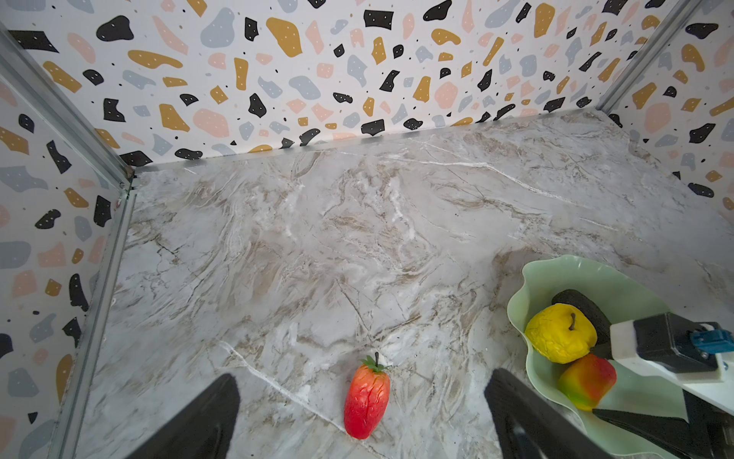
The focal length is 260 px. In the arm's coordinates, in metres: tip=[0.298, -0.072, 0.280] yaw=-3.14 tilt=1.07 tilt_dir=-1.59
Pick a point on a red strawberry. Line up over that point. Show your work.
Red strawberry: at (368, 396)
Spot straight below the gripper: (350, 417)
Gap right in the picture ≈ 0.020 m
Gap up in the picture ≈ 0.018 m
Picture right, in the arm's axes = (cos(yaw), sin(yaw)) = (cos(-3.14), sin(-3.14)) = (-1.000, -0.002)
Picture up, in the arm's axes = (-sin(yaw), cos(yaw)) = (0.002, -1.000)
Move = gap right * picture right + gap up * picture up = 0.020 * (-1.000, -0.002) + 0.018 * (0.002, -1.000) = (-0.020, -0.018) m
Target = tip + move = (0.298, -0.072) + (-0.020, -0.018) = (0.278, -0.090) m
Distance to move = sqrt((-0.020)^2 + (-0.018)^2) = 0.027 m
Lined up to begin with (within 0.02 m)? 0.027 >= 0.02, so no
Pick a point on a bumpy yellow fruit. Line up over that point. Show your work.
Bumpy yellow fruit: at (559, 332)
Spot straight below the gripper: (350, 417)
Gap right in the picture ≈ 0.255 m
Gap up in the picture ≈ 0.079 m
Picture right, in the arm's axes = (cos(yaw), sin(yaw)) = (cos(-3.14), sin(-3.14)) = (-1.000, -0.002)
Picture up, in the arm's axes = (-sin(yaw), cos(yaw)) = (0.002, -1.000)
Move = gap right * picture right + gap up * picture up = 0.255 * (-1.000, -0.002) + 0.079 * (0.002, -1.000) = (-0.255, -0.080) m
Target = tip + move = (0.298, -0.072) + (-0.255, -0.080) = (0.043, -0.152) m
Distance to move = sqrt((-0.255)^2 + (-0.080)^2) = 0.267 m
Lined up to begin with (within 0.02 m)? 0.267 >= 0.02, so no
